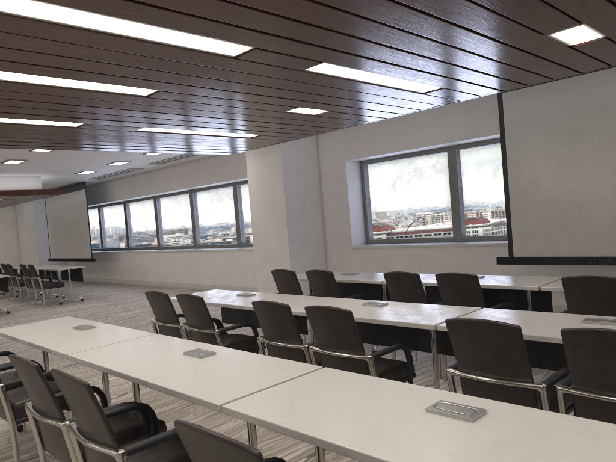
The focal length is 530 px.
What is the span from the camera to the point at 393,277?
15.3 feet

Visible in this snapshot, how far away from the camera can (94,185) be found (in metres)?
15.8

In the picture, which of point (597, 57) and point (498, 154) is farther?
point (498, 154)

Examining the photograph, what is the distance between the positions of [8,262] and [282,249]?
1655cm

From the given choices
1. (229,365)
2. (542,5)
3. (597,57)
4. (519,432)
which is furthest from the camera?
(597,57)

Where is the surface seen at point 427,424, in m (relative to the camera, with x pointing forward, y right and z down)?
(1.69, 0.38, 0.61)

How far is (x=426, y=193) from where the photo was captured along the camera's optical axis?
8.28 meters

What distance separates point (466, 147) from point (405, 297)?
381cm

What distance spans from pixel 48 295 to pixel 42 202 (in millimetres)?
4856

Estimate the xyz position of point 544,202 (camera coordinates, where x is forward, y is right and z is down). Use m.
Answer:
(5.99, 2.66, -0.32)

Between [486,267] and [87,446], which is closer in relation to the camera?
[87,446]

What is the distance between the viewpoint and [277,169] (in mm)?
8740

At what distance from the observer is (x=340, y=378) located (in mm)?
2234

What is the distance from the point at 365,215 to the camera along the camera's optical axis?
911 cm

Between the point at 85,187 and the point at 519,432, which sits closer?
the point at 519,432

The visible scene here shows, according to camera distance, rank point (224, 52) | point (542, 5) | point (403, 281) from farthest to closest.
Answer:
point (403, 281) > point (224, 52) > point (542, 5)

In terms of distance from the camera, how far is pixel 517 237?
20.5ft

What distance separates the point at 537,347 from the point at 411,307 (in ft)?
2.76

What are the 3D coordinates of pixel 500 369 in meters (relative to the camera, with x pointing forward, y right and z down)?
(2.48, 0.90, 0.64)

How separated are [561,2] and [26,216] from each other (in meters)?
18.4

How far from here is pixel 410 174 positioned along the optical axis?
8.46 m

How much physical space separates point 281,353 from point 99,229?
14642 millimetres

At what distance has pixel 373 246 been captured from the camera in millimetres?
8550
